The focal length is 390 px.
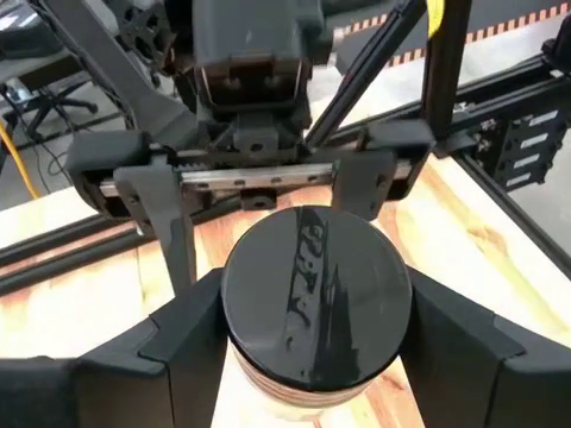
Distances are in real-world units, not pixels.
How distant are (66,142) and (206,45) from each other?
268.2cm

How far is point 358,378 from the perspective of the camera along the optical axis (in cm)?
8.1

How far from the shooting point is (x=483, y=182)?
50.9 centimetres

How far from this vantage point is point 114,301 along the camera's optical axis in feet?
1.587

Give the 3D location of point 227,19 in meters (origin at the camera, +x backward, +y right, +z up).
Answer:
(-0.159, -0.024, 0.081)

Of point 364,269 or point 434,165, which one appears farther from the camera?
point 434,165

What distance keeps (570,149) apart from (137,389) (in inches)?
78.31

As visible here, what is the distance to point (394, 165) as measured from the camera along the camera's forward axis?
0.633ft

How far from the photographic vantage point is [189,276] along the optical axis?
17.6 centimetres

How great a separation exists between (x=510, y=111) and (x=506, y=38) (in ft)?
7.264

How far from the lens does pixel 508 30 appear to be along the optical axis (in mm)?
2382

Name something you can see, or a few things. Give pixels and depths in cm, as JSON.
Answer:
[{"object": "dark-lidded jar", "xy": [317, 291], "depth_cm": 8.9}]

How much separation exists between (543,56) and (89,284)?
0.762 meters

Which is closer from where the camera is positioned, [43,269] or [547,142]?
[43,269]

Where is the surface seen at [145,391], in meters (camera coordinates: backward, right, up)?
(-0.049, -0.018, -0.023)

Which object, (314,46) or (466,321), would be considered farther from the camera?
(314,46)

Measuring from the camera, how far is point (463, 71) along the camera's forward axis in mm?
2178

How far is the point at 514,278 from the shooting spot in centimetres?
41.5
